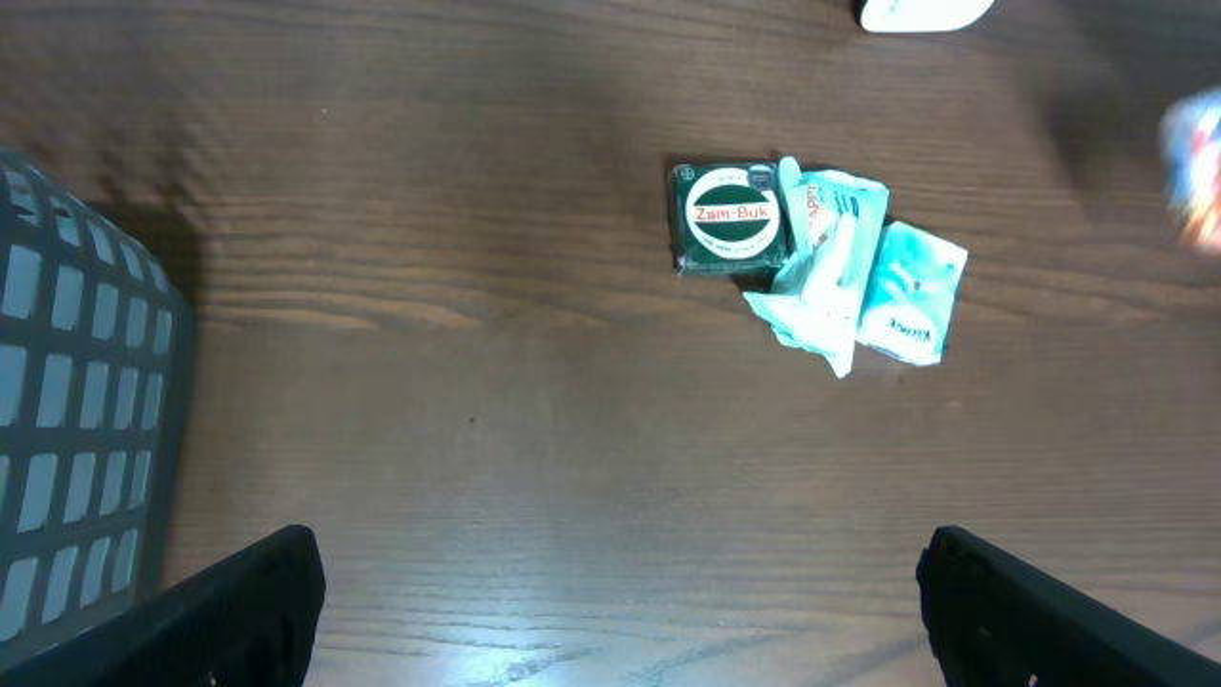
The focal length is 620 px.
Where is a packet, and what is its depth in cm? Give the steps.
Location: (922, 260)
Endpoints: (896, 357), (927, 233)
Size in pixels = sqrt((927 - 896)^2 + (357 - 233)^2) = 128 px
Real size: about 7.8 cm
Distance from the camera = focal length * real size / size in pixels = 620 * 7.8 / 128 = 37.8 cm
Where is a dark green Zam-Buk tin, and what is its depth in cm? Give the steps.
Location: (731, 235)
Endpoints: (672, 219), (783, 219)
Size in pixels = 783 - 672 = 111 px
Real size: about 6.5 cm
Distance from the camera = focal length * real size / size in pixels = 620 * 6.5 / 111 = 36.3 cm
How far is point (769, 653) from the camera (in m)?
0.35
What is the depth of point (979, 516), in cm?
37.4
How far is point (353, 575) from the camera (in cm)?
33.5
